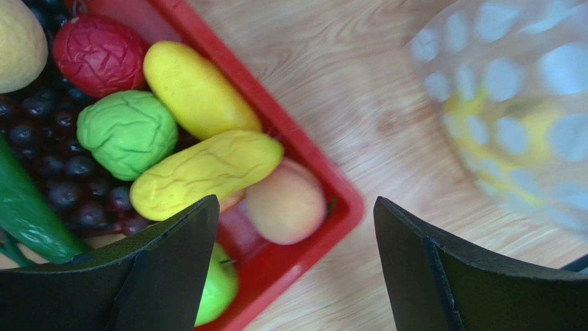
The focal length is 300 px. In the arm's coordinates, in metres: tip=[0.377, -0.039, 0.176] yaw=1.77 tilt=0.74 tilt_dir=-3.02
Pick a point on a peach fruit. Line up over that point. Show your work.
Peach fruit: at (287, 203)
Going straight down, the gripper lands at: (289, 172)
Offset right in the picture ~ -0.002 m
Offset up in the picture ~ -0.024 m
Picture right, in the arm's axes = (cos(yaw), sin(yaw)) = (cos(1.77), sin(1.77)) = (-0.198, 0.980)
Picture up, in the arm's axes = (-sin(yaw), cos(yaw)) = (-0.980, -0.198)
Move = offset right * picture right + offset up * picture up = -0.002 * (-0.198, 0.980) + (-0.024) * (-0.980, -0.198) = (0.024, 0.003) m
Target = tip + move = (0.377, -0.039) + (0.024, 0.003) = (0.401, -0.036) m
Distance to move = sqrt(0.024**2 + 0.003**2) = 0.024 m
Already lined up (within 0.02 m)? 0.024 >= 0.02, so no
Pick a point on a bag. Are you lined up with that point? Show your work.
Bag: at (510, 103)
Going straight down, the gripper lands at: (289, 172)
Offset right in the picture ~ 0.153 m
Offset up in the picture ~ 0.057 m
Picture right, in the arm's axes = (cos(yaw), sin(yaw)) = (cos(1.77), sin(1.77)) = (-0.198, 0.980)
Picture up, in the arm's axes = (-sin(yaw), cos(yaw)) = (-0.980, -0.198)
Move = offset right * picture right + offset up * picture up = 0.153 * (-0.198, 0.980) + 0.057 * (-0.980, -0.198) = (-0.086, 0.139) m
Target = tip + move = (0.377, -0.039) + (-0.086, 0.139) = (0.291, 0.100) m
Distance to move = sqrt((-0.086)**2 + 0.139**2) = 0.163 m
Lined up (within 0.02 m)? 0.163 >= 0.02, so no
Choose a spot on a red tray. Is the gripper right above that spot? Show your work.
Red tray: at (290, 134)
Going straight down, the gripper lands at: (289, 172)
Offset right in the picture ~ 0.000 m
Offset up in the picture ~ 0.033 m
Picture right, in the arm's axes = (cos(yaw), sin(yaw)) = (cos(1.77), sin(1.77)) = (-0.198, 0.980)
Picture up, in the arm's axes = (-sin(yaw), cos(yaw)) = (-0.980, -0.198)
Move = offset right * picture right + offset up * picture up = 0.000 * (-0.198, 0.980) + 0.033 * (-0.980, -0.198) = (-0.032, -0.007) m
Target = tip + move = (0.377, -0.039) + (-0.032, -0.007) = (0.345, -0.046) m
Distance to move = sqrt((-0.032)**2 + (-0.007)**2) = 0.033 m
Lined up (within 0.02 m)? 0.033 >= 0.02, so no
